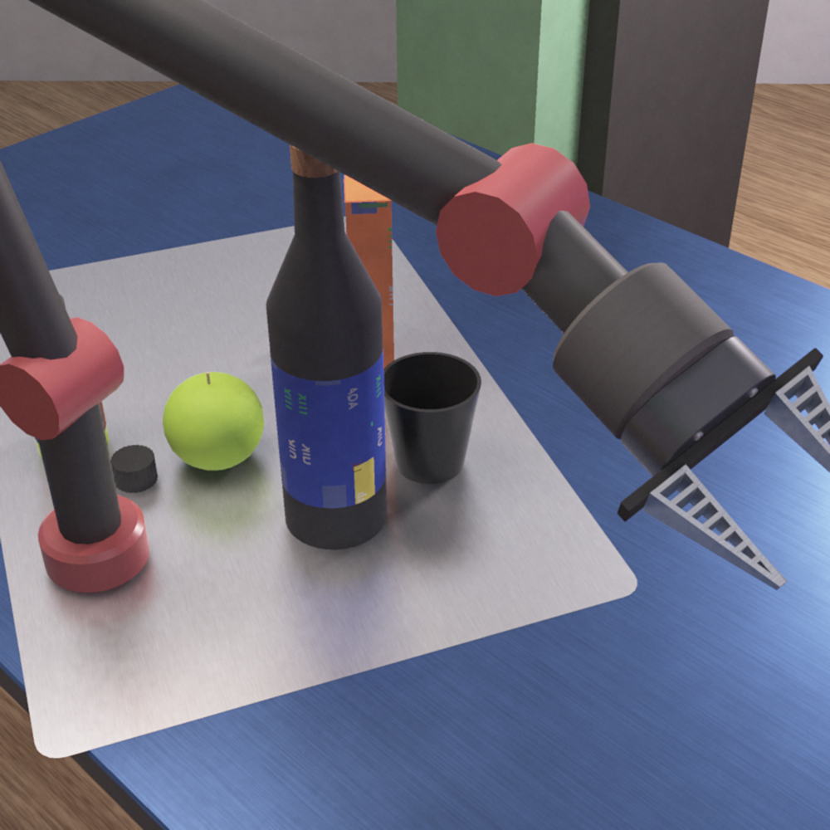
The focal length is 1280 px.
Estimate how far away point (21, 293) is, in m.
0.769
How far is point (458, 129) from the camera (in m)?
2.059
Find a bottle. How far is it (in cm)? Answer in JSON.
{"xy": [327, 372], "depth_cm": 82.6}
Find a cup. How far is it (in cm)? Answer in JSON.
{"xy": [432, 432], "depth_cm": 93.7}
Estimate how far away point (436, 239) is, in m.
1.278
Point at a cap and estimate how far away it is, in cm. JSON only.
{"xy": [134, 468], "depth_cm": 96.3}
